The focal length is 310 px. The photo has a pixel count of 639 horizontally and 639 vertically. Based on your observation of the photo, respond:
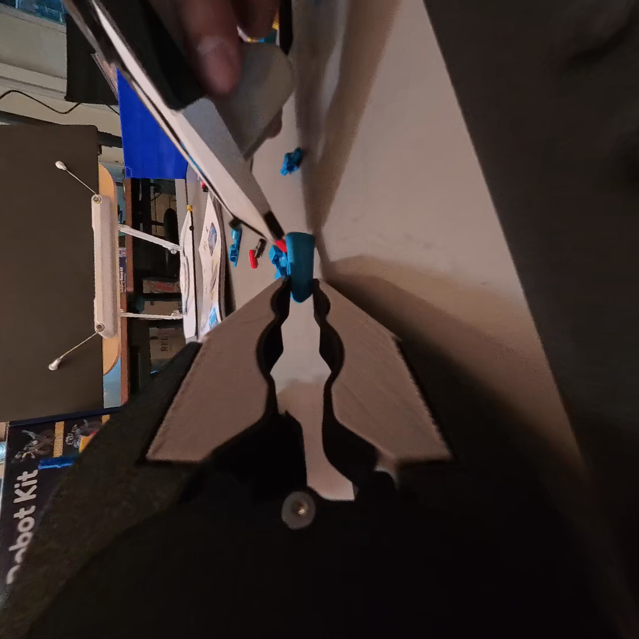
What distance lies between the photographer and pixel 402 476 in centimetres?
6.3

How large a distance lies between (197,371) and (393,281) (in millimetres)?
74

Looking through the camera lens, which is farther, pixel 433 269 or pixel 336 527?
pixel 433 269

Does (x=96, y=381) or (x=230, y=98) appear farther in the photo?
(x=96, y=381)

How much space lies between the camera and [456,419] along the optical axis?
7.4cm

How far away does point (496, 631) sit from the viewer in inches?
1.66

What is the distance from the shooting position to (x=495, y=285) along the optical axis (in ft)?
0.27

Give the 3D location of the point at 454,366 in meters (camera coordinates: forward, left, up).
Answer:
(0.094, -0.040, -0.014)

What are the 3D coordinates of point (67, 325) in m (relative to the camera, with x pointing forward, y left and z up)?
(0.427, 0.368, -0.008)

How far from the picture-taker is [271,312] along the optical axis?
0.11m

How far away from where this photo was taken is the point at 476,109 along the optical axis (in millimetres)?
70

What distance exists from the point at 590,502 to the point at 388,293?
0.07 meters

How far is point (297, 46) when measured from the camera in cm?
16.9

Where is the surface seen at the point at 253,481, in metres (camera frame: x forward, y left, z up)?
(0.159, 0.035, -0.083)

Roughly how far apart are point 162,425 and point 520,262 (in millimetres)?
85

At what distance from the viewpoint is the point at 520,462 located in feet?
0.22

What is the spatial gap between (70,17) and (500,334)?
6.905 ft

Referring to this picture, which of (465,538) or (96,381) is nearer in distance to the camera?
(465,538)

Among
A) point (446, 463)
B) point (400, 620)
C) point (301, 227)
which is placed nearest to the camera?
point (400, 620)

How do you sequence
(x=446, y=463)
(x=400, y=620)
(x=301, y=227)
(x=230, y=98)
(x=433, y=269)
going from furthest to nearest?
1. (x=301, y=227)
2. (x=230, y=98)
3. (x=433, y=269)
4. (x=446, y=463)
5. (x=400, y=620)

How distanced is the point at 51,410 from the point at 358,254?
0.52 metres

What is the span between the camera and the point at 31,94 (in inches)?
130.25

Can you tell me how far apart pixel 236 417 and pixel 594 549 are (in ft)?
0.26
